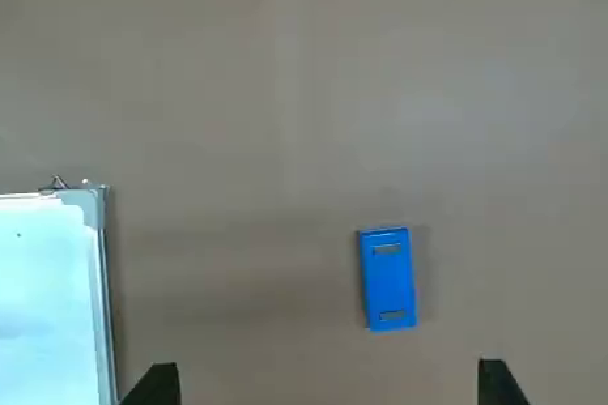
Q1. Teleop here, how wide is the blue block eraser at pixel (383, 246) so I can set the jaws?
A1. 5.2 centimeters.

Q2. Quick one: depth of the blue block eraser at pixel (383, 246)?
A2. 53.9 centimeters.

